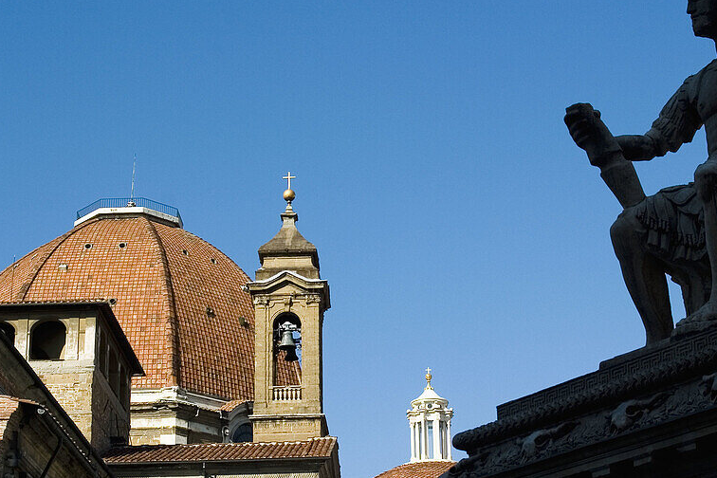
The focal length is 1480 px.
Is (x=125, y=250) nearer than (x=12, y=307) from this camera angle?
No

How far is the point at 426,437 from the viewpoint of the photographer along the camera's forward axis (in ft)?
241

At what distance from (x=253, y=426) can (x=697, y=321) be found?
145 feet

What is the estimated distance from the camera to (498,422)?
11372 mm

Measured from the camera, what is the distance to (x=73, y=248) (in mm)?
74346

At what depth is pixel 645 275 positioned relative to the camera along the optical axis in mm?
11427

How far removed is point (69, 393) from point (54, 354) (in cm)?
178

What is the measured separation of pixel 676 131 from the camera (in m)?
11.9

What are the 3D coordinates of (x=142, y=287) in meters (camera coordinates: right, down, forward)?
(-10.35, 2.35, 71.43)

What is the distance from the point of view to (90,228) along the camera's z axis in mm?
77049

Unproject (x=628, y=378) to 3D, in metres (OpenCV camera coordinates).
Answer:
(1.91, 0.99, 10.40)

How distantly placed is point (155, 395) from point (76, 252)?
447 inches

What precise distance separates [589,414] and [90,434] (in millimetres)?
41690

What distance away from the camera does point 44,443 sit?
26.5m

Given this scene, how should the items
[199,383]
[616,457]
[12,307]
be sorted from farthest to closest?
1. [199,383]
2. [12,307]
3. [616,457]

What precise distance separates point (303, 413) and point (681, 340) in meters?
44.3

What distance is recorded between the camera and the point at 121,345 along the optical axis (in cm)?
5505

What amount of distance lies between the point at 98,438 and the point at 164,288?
20.1 m

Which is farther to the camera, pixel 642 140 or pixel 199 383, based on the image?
pixel 199 383

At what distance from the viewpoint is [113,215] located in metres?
80.0

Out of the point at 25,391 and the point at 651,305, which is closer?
the point at 651,305

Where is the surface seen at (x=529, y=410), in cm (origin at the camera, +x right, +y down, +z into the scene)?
(130, 130, 1117)

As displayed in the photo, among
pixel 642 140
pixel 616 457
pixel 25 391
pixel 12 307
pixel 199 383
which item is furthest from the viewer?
pixel 199 383
